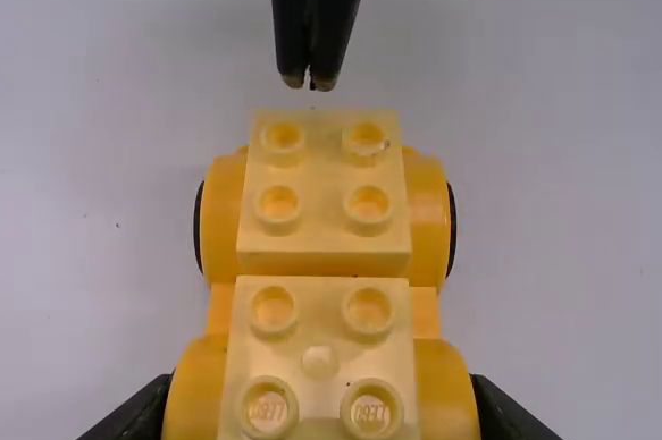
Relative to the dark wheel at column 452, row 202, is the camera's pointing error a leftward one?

yes

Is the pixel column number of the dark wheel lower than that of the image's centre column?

no

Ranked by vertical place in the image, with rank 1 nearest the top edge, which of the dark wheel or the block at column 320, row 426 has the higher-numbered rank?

the block

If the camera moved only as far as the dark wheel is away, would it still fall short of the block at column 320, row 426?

no

